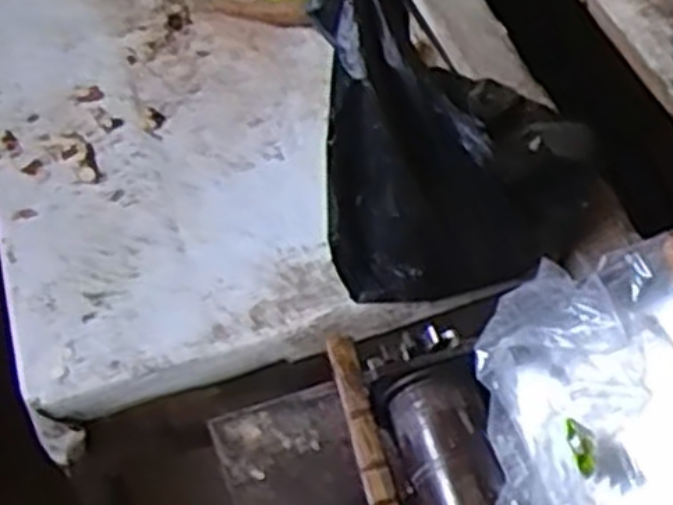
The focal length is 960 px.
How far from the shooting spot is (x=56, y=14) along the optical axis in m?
1.234

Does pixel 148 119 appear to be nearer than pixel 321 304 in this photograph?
No

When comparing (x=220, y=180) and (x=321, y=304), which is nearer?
(x=321, y=304)

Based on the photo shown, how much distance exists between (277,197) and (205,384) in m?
0.218

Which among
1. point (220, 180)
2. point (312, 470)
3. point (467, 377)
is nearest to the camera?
point (467, 377)

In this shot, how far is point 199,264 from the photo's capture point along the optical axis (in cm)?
96.7

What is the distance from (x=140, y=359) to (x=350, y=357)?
345 millimetres

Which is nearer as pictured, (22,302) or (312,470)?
(312,470)

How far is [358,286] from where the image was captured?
91.0 cm

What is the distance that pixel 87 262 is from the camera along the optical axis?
0.982m

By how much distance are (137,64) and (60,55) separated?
0.113 metres

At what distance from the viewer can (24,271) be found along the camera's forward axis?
0.982 metres

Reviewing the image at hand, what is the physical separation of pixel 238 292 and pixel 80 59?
1.427ft

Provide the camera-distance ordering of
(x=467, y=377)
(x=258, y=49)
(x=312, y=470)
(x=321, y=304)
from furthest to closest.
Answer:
(x=258, y=49), (x=321, y=304), (x=312, y=470), (x=467, y=377)

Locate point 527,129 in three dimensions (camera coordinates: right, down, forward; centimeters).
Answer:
(15.8, -10.2, 79.0)

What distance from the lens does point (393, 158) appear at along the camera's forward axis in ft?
2.765

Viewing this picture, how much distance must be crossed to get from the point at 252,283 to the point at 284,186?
12.7cm

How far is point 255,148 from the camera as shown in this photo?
1064 millimetres

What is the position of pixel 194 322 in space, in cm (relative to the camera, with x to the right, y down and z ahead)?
(-13.8, 6.8, 92.7)

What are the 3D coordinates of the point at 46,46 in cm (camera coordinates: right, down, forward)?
(-36.9, -26.2, 120.7)

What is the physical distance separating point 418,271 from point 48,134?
0.475 m

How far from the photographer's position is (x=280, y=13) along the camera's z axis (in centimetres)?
119.5

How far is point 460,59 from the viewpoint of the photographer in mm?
1149
